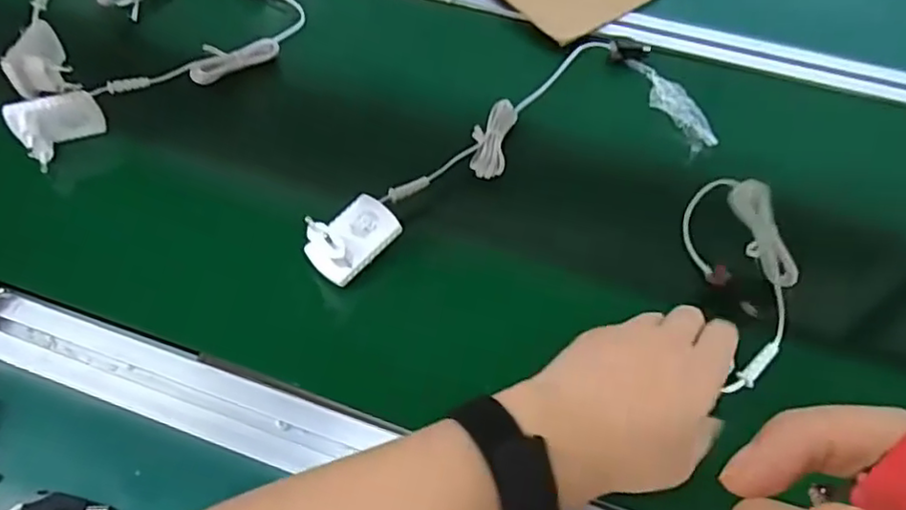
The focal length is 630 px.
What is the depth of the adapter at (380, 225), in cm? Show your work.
Endpoints: (304, 230), (683, 88)
True size ≈ 30.7 cm
Size in the image = √((683 - 304)² + (230 - 88)²) = 405 px
Distance = focal length × true size / size in the image = 630 × 30.7 / 405 = 47.8 cm
